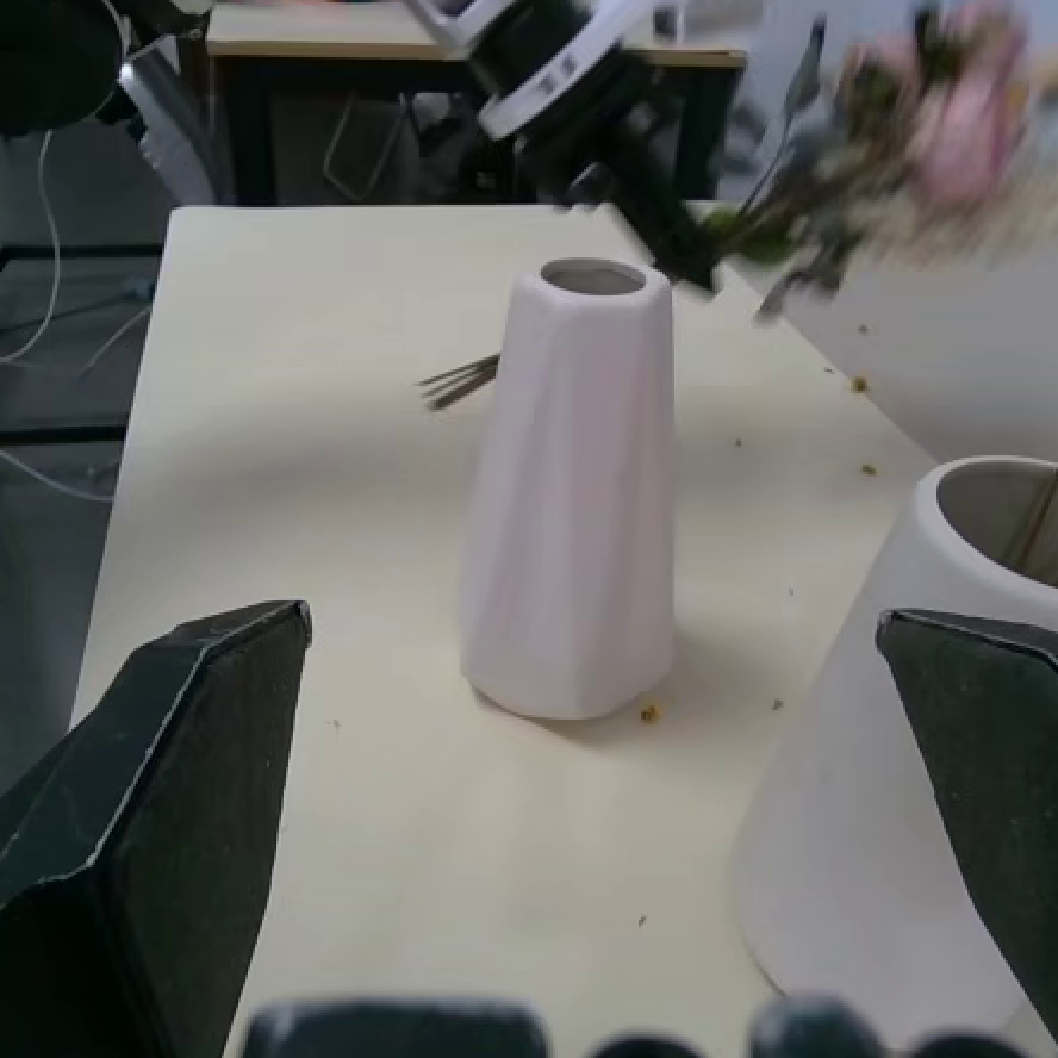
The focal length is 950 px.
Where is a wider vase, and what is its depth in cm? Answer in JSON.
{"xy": [568, 549], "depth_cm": 27.7}
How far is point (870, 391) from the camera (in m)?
0.53
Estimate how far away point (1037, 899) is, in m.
0.08
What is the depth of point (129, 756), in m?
0.06
